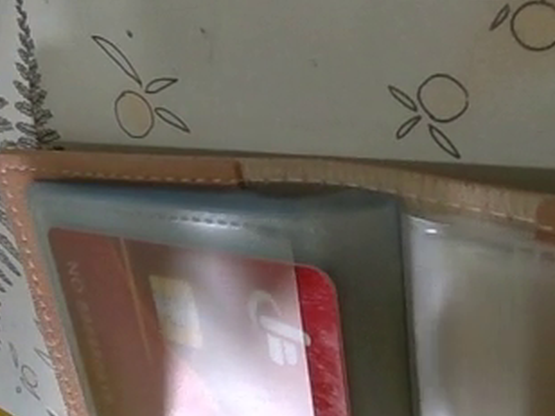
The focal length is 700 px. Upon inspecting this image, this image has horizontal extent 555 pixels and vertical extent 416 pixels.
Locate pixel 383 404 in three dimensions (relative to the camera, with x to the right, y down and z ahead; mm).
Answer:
(14, 26, 92)

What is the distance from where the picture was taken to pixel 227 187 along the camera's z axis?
99 mm

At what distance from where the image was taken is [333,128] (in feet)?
0.300

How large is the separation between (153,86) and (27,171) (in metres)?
0.041

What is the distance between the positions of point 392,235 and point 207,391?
0.135 ft

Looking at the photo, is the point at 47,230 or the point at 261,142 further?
the point at 47,230

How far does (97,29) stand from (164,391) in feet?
0.196

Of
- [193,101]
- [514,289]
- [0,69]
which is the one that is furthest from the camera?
[0,69]

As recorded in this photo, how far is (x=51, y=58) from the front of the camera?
12.0cm

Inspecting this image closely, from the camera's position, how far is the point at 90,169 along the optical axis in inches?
4.82

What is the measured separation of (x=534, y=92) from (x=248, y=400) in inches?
2.28

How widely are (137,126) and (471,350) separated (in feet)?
0.203

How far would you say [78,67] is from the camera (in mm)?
117

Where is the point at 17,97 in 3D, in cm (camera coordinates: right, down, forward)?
(-4.9, -2.1, 13.0)

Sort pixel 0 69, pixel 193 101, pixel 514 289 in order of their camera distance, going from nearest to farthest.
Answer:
pixel 514 289 < pixel 193 101 < pixel 0 69

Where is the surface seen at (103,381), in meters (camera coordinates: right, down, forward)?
(-0.032, 0.032, 0.126)

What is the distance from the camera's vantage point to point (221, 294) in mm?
97

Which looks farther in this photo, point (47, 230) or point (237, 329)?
point (47, 230)

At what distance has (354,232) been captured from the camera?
0.276 ft

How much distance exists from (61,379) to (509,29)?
122 mm

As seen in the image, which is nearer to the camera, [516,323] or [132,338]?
[516,323]

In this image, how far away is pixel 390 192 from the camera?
0.088m

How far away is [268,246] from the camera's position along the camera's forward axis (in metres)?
0.088
